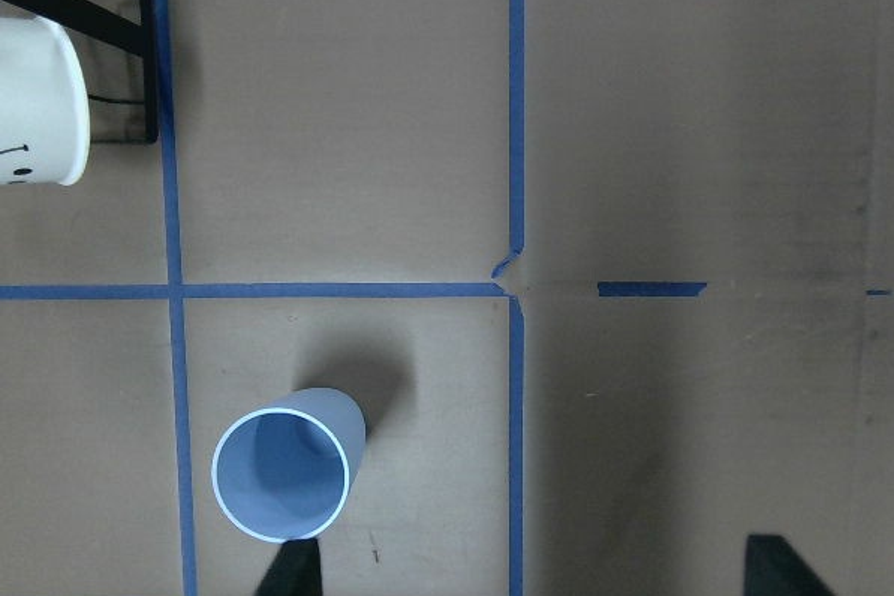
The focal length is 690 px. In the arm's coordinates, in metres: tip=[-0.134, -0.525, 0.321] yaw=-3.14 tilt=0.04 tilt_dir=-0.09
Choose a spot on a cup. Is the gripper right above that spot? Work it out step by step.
Cup: at (288, 457)
Spot straight below the gripper: (519, 329)
Error right in the image ≈ -0.158 m
Error up in the image ≈ -0.085 m
Image right, in the arm's axes = (cos(yaw), sin(yaw)) = (cos(-3.14), sin(-3.14)) = (-1.000, -0.002)
Image up, in the arm's axes = (-sin(yaw), cos(yaw)) = (0.002, -1.000)
Move = error right · image right + error up · image up = -0.158 · (-1.000, -0.002) + (-0.085) · (0.002, -1.000) = (0.158, 0.085) m
Goal = tip + move = (-0.134, -0.525) + (0.158, 0.085) = (0.024, -0.440) m
Length of the move = √(0.158² + 0.085²) = 0.179 m
Lined up (within 0.02 m)? 0.179 ≥ 0.02, so no
